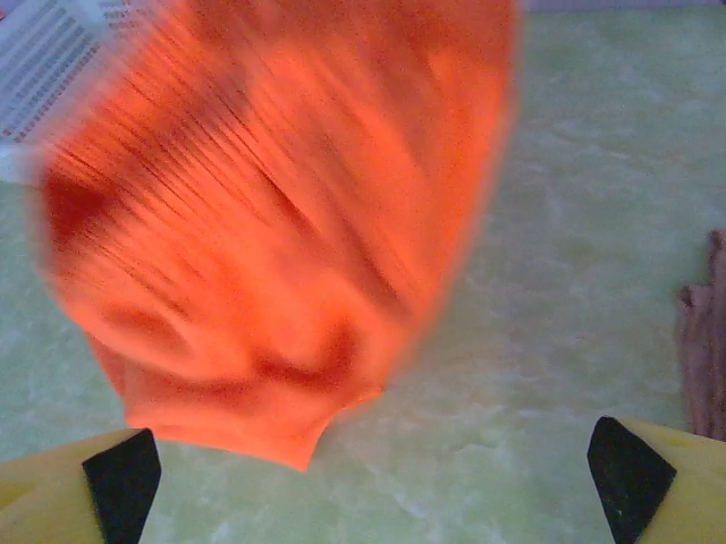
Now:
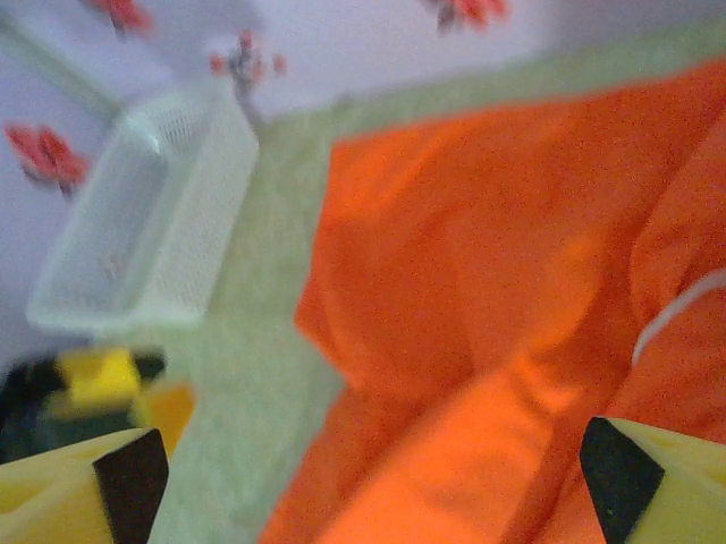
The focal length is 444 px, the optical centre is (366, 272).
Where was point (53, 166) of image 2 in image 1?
out of view
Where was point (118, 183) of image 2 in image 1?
[41, 41]
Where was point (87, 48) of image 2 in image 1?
out of view
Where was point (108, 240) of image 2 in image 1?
[16, 97]
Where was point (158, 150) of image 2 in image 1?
[94, 26]
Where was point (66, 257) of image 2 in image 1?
out of view
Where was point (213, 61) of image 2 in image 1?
out of view
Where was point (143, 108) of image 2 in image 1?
out of view
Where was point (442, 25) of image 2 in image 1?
out of view
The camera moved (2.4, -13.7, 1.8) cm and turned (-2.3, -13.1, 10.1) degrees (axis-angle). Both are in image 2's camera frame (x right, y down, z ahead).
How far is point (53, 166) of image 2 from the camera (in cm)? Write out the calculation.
Match in image 1: out of view, so can't triangulate
Depth ≈ 66.8 cm
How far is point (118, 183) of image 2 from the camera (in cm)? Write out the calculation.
Match in image 1: (41, 41)
Lens distortion: small
Corrected for the turn = (41, 41) rotated by (2.3, 13.1, -10.1) degrees = (141, 96)
Parallax in y = 96 - 183 = -87 px
Pixels from centre = 96 - 272 = -176 px
Depth = (focal length · move down - pixels from centre · move ahead) / parallax = (444 · (-13.7) - (-176) · 1.8) / (-87) = (-6082.8 - (-316.8)) / (-87) = -5766 / (-87) = 66.3 cm
